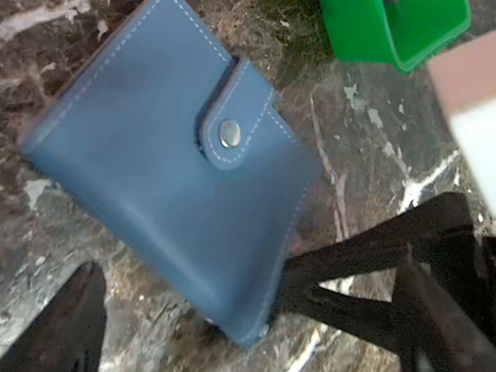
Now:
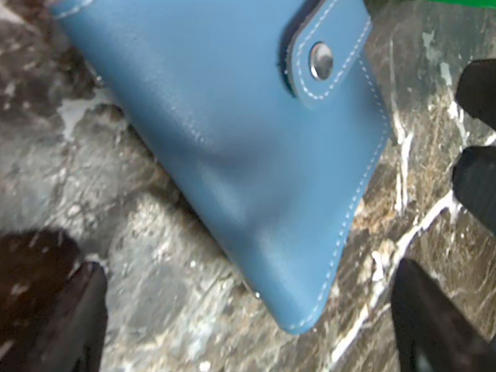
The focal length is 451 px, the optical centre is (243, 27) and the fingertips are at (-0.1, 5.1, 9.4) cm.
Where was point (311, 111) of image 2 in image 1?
[227, 171]
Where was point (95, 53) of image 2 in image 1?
[50, 171]
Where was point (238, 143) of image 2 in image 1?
[166, 205]
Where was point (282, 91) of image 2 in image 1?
[200, 161]
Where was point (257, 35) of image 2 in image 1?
[173, 126]
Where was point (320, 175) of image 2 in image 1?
[235, 216]
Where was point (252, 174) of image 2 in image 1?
[181, 227]
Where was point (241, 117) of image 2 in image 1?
[166, 186]
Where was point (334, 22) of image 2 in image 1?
[237, 101]
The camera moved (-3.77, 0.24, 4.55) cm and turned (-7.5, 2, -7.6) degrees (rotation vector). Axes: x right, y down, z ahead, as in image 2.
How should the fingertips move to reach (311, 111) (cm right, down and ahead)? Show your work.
In image 1: (227, 171)
Lens distortion: small
Without the rotation = (227, 171) rotated by (7.5, -2, 7.6) degrees = (197, 104)
Parallax in x = 197 - 311 = -114 px
Pixels from centre = 197 - 243 = -46 px
Depth = (focal length * move right - pixels from centre * move ahead) / parallax = (451 * (-3.77) - (-46) * 4.55) / (-114) = (-1700.27 - (-209.3)) / (-114) = -1490.97 / (-114) = 13.1 cm
Right of the camera = (x - centre x) * depth / focal length = (311 - 243) * 13.1 / 451 = 2.0 cm
Down from the camera = (y - centre y) * depth / focal length = (111 - 27) * 13.1 / 451 = 2.4 cm
Offset = (right, down, depth) - fingertips = (2.0, 2.4, 13.1) - (-0.1, 5.1, 9.4) = (2.1, -2.7, 3.7) cm
Between the fingers? no
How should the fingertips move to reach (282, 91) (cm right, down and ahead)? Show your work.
In image 1: (200, 161)
Lens distortion: small
Without the rotation = (200, 161) rotated by (7.5, -2, 7.6) degrees = (172, 92)
Parallax in x = 172 - 282 = -110 px
Pixels from centre = 172 - 243 = -71 px
Depth = (focal length * move right - pixels from centre * move ahead) / parallax = (451 * (-3.77) - (-71) * 4.55) / (-110) = (-1700.27 - (-323.05)) / (-110) = -1377.22 / (-110) = 12.5 cm
Right of the camera = (x - centre x) * depth / focal length = (282 - 243) * 12.5 / 451 = 1.1 cm
Down from the camera = (y - centre y) * depth / focal length = (91 - 27) * 12.5 / 451 = 1.8 cm
Offset = (right, down, depth) - fingertips = (1.1, 1.8, 12.5) - (-0.1, 5.1, 9.4) = (1.2, -3.3, 3.1) cm
Between the fingers? no
